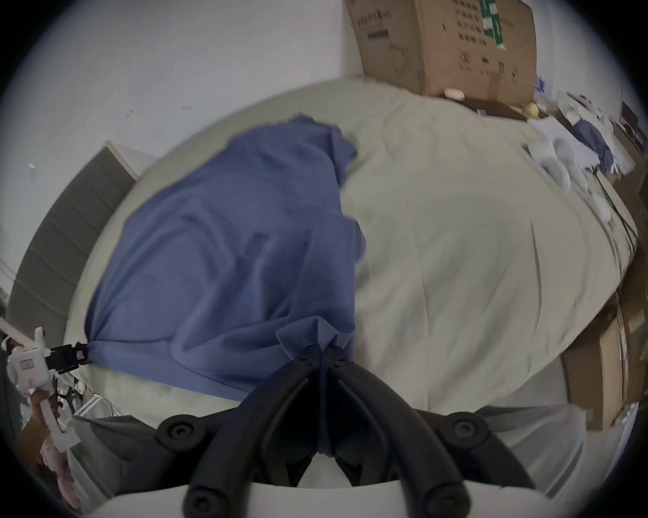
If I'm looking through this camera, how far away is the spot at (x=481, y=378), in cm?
9.6 cm
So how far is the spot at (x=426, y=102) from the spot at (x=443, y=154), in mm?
277 mm
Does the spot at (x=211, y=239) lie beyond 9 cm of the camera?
Yes
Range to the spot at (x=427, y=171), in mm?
211 mm
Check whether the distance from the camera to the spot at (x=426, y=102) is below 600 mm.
Yes
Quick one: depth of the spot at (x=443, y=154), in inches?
8.8 in
